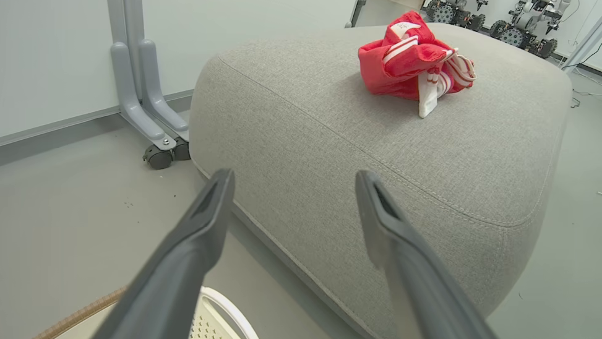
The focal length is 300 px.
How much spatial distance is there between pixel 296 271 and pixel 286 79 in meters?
0.304

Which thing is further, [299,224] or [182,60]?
[182,60]

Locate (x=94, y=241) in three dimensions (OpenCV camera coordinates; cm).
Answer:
(-37.9, 13.3, 53.2)

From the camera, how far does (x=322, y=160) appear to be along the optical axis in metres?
0.378

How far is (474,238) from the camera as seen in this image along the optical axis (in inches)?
12.35

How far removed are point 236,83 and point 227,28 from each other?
510mm

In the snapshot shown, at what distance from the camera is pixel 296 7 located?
1047 millimetres

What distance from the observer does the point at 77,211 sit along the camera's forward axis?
56.9 cm

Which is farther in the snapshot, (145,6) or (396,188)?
(145,6)

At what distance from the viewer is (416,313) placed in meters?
0.064

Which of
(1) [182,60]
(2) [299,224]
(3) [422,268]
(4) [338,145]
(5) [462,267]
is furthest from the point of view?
(1) [182,60]

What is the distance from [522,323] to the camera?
612 mm

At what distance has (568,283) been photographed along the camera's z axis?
0.724 metres

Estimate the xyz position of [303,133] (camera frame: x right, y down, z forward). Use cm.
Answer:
(0.3, -4.6, 39.3)

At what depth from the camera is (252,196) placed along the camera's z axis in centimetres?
48.1

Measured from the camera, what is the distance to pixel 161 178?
2.248 ft

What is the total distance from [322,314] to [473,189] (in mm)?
342

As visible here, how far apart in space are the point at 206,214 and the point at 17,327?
546 mm

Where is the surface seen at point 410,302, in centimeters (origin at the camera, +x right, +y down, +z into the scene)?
(2.4, 2.9, 6.7)

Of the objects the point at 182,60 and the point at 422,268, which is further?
the point at 182,60

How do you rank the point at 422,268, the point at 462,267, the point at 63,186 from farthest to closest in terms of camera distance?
the point at 63,186, the point at 462,267, the point at 422,268

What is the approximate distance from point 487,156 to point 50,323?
2.112 ft

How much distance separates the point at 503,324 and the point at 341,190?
50.1 centimetres
